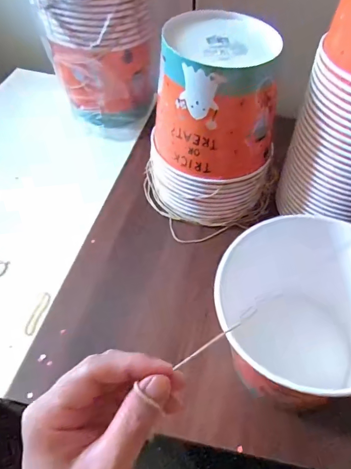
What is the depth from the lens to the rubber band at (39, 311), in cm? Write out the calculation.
Opposite edges: (48, 293), (26, 335)
True span across the view ≈ 5.5 cm
Apparent span = √((48 − 26)² + (335 − 293)²) = 47 px
Focal length ≈ 360 px
Depth = focal length × true span / apparent span = 360 × 5.5 / 47 = 42.1 cm
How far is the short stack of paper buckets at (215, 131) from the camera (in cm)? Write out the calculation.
Opposite edges: (225, 11), (203, 225)
True span across the view ≈ 27.1 cm
Apparent span = √((225 − 203)² + (225 − 11)²) = 215 px
Depth = focal length × true span / apparent span = 360 × 27.1 / 215 = 45.4 cm
